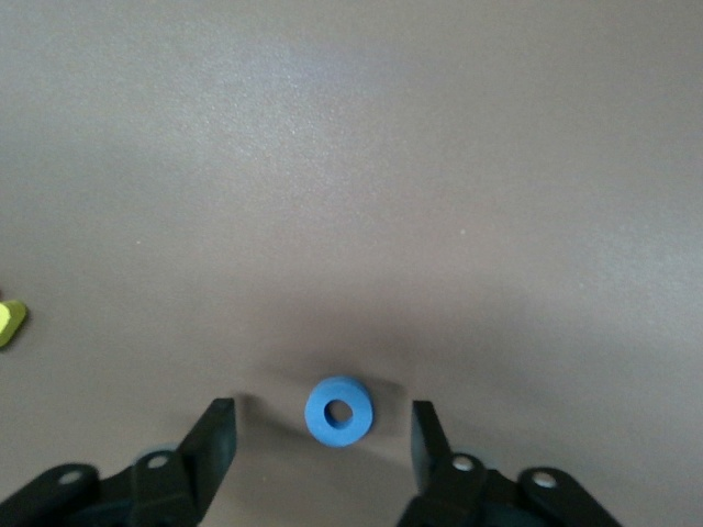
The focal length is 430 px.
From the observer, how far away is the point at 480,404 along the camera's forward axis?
16.4 centimetres

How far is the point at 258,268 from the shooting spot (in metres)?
0.162

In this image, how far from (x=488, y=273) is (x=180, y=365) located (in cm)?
12.4

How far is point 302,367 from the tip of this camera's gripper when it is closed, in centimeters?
2.2

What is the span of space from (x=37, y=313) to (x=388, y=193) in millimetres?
145

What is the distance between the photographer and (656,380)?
0.528 feet

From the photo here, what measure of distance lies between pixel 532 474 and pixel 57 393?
0.175 m

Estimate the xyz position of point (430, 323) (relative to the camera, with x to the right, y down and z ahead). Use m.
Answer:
(0.029, 0.022, 0.162)

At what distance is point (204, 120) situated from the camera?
158 mm

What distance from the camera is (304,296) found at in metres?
0.162

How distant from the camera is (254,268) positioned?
6.37 inches

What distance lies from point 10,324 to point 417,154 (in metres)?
0.167

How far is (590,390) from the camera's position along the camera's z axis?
0.162 m

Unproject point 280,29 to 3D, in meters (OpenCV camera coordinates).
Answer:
(-0.027, -0.087, 0.155)

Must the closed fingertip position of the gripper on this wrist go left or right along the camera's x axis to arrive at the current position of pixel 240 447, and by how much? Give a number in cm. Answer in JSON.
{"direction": "left", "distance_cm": 3.4}

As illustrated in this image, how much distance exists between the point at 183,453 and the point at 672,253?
0.180m

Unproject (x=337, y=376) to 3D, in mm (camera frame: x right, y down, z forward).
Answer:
(-6, 43, 164)

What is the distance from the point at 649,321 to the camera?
15.9cm

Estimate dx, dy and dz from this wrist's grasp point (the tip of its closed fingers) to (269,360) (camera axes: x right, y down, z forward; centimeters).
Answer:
(-2.2, -2.3, 0.1)

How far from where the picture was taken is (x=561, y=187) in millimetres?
156

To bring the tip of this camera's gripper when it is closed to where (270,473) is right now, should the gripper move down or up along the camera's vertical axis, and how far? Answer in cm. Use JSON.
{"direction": "down", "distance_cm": 2.3}

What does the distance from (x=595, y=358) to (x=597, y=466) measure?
43mm
